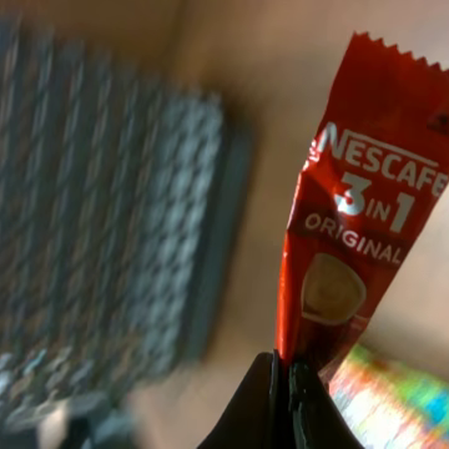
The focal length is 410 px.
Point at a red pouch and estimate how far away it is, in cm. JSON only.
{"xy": [407, 116], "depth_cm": 7.3}
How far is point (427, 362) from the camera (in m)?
0.249
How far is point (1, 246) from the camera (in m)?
0.324
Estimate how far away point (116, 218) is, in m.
0.376
